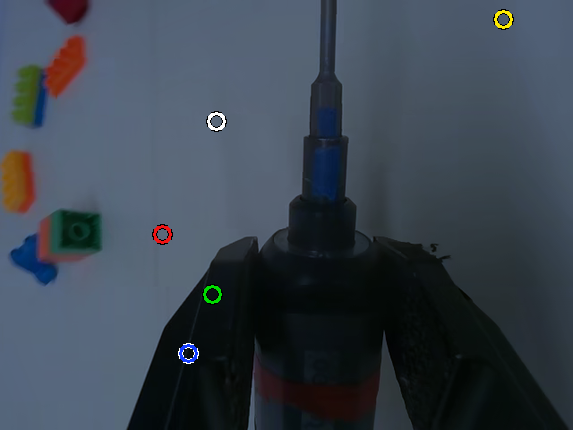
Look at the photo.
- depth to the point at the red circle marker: 22.5 cm
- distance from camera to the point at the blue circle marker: 6.2 cm
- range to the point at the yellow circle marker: 12.0 cm
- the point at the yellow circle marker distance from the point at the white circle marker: 14.2 cm
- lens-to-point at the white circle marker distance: 20.4 cm
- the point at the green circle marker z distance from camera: 7.0 cm
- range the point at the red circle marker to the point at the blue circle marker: 17.5 cm
